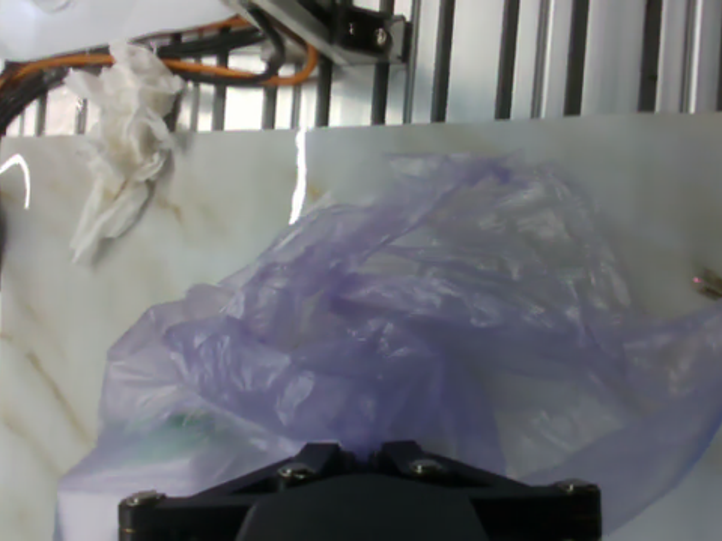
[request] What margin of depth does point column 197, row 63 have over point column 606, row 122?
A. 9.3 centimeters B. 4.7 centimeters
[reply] A
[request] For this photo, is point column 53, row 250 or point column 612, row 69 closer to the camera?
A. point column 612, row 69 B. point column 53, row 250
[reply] A
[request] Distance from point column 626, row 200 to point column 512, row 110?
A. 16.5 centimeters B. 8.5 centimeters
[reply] B
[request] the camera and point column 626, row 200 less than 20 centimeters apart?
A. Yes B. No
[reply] B
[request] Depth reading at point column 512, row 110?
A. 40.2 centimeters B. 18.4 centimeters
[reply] A
